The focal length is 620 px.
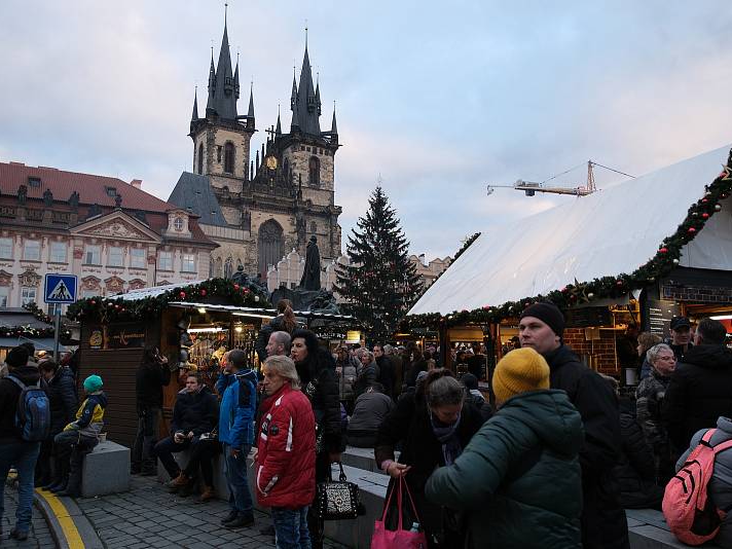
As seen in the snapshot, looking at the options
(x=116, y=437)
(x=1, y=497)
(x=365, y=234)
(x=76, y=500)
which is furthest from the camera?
(x=365, y=234)

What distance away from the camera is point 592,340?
38.0 feet

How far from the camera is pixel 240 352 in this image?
21.5ft

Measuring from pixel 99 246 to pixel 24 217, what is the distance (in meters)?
5.45

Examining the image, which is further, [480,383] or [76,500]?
[480,383]

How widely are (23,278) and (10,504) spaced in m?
41.8

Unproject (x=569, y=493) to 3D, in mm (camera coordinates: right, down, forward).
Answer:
(785, 848, 2372)

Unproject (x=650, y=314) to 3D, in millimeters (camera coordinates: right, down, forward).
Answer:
(4490, 625, 9683)

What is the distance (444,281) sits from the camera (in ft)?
49.9

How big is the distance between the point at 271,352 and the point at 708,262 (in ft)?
26.9

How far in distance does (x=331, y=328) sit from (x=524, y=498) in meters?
10.3

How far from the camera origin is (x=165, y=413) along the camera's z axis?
1071cm

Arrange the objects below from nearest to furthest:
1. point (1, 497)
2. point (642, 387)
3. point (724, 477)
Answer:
point (724, 477), point (642, 387), point (1, 497)

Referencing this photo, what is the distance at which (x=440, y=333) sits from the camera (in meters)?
14.5

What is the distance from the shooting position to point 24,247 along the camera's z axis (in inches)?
1773

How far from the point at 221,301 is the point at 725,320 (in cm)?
980

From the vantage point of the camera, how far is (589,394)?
280cm

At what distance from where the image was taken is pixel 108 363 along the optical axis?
458 inches

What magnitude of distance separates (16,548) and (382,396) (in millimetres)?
4227

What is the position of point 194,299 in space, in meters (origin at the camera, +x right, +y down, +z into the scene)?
(-3.15, 0.46, 11.41)

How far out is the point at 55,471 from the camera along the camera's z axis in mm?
8299

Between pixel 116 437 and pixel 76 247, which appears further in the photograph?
pixel 76 247
